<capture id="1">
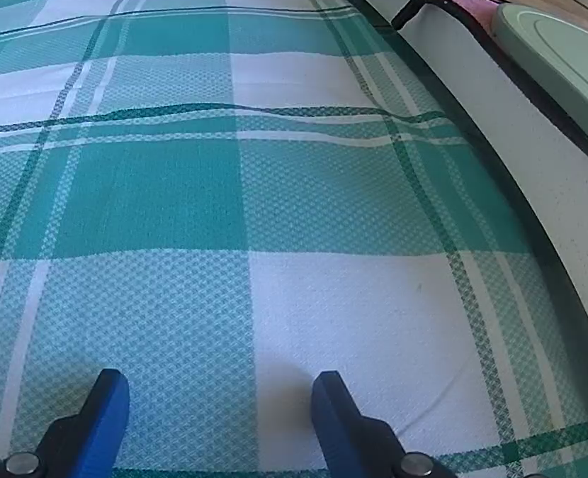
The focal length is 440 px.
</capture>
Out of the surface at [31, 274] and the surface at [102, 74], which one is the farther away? surface at [102, 74]
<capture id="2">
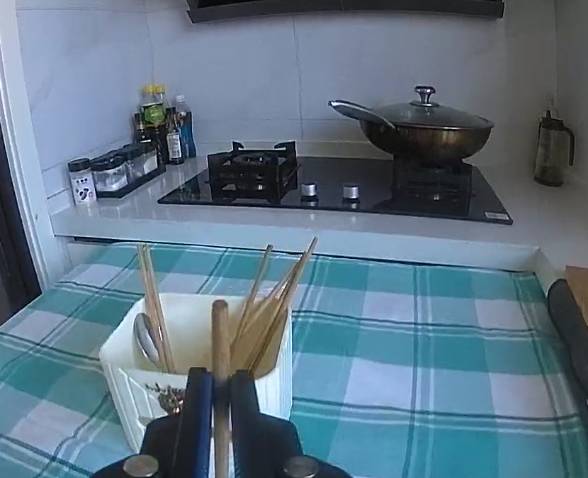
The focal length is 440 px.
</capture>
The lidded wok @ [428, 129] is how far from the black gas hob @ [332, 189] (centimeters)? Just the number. 25.1
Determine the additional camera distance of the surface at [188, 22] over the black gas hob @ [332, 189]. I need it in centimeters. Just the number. 25.5
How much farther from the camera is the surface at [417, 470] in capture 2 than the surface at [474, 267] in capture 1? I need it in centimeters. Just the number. 20.4
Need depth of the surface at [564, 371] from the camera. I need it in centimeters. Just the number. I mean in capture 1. 13.2
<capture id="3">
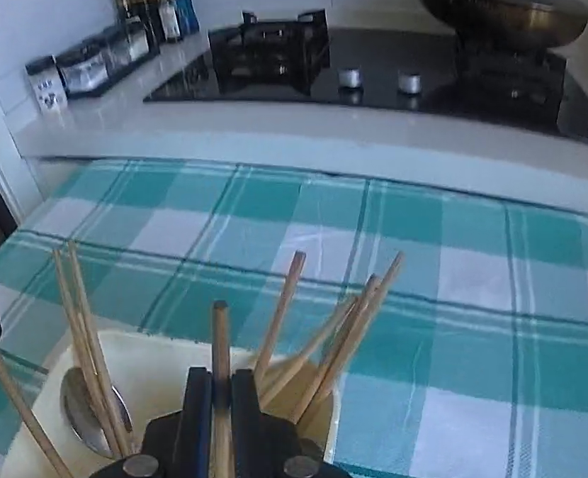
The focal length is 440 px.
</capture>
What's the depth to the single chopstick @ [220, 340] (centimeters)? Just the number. 13.2
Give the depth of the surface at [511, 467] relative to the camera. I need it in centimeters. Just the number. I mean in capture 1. 10.9
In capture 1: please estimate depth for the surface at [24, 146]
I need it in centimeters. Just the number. 18.1
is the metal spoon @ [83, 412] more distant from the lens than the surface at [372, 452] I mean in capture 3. No
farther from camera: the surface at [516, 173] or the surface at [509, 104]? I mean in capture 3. surface at [509, 104]
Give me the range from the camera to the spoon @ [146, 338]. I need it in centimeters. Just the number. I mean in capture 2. 40.9
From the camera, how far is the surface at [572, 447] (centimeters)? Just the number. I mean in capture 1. 11.2
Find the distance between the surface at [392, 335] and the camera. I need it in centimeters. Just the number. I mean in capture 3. 36.6
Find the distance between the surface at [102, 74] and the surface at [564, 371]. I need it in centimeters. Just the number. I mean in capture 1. 27.7
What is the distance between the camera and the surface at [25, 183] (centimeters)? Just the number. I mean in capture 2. 81.0
